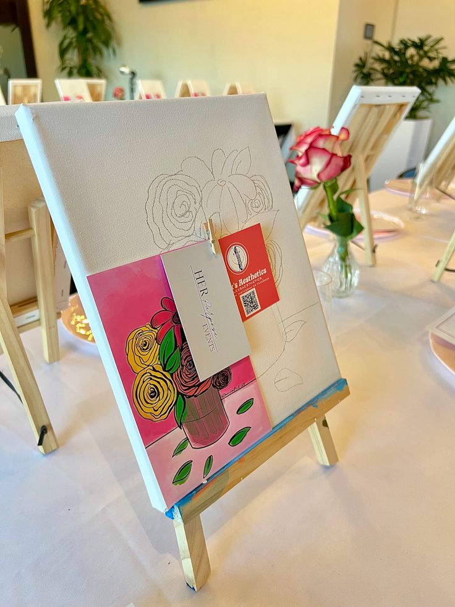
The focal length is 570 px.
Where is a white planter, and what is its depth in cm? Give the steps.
Pixel: (402, 151)
Opposite edges: (370, 189), (429, 118)
Apparent size = sqrt((429 - 370)^2 + (189 - 118)^2) = 92 px
Real size: about 57.2 cm
Distance = focal length * real size / apparent size = 570 * 57.2 / 92 = 354.4 cm
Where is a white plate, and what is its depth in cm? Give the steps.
Pixel: (378, 222)
Opposite edges: (305, 229), (403, 224)
Apparent size = sqrt((403 - 305)^2 + (229 - 224)^2) = 98 px
Real size: about 26.2 cm
Distance = focal length * real size / apparent size = 570 * 26.2 / 98 = 152.4 cm
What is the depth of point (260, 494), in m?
0.699
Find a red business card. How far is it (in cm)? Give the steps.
Pixel: (249, 270)
Opposite edges: (242, 229), (258, 311)
Apparent size = sqrt((258 - 242)^2 + (311 - 229)^2) = 84 px
Real size: about 9.2 cm
Distance = focal length * real size / apparent size = 570 * 9.2 / 84 = 62.4 cm
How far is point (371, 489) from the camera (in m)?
0.704
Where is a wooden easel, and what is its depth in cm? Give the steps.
Pixel: (246, 466)
Opposite edges: (185, 578), (339, 380)
Apparent size = sqrt((339 - 185)^2 + (578 - 380)^2) = 251 px
Real size: about 26.6 cm
Distance = focal length * real size / apparent size = 570 * 26.6 / 251 = 60.4 cm
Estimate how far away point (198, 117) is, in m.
0.598
